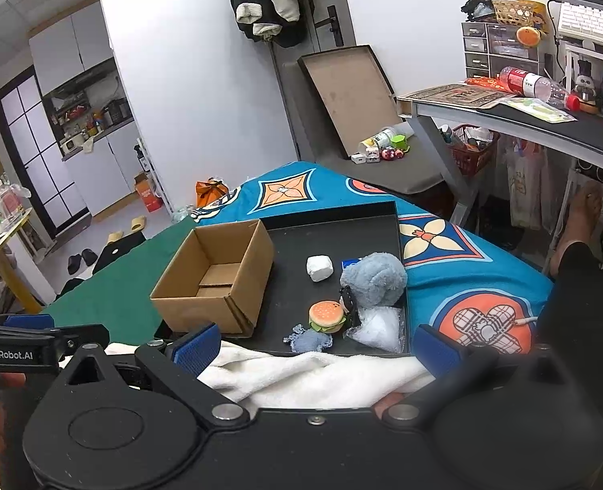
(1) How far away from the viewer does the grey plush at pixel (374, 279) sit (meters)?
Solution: 0.392
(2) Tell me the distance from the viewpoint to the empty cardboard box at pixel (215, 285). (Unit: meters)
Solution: 0.553
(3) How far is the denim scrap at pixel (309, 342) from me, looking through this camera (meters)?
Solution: 0.398
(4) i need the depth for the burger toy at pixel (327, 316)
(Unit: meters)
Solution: 0.406
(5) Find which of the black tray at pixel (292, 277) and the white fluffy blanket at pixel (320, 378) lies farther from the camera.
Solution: black tray
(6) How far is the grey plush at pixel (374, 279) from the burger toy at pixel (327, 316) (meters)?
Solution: 0.083
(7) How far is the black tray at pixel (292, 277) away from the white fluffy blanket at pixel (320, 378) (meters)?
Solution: 0.239
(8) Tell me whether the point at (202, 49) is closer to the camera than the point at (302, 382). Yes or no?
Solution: no
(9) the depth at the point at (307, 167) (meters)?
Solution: 0.903
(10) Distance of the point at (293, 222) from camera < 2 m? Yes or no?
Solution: yes
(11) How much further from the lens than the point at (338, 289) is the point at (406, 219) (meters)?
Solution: 0.093
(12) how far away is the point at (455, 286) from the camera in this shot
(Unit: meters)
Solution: 0.426
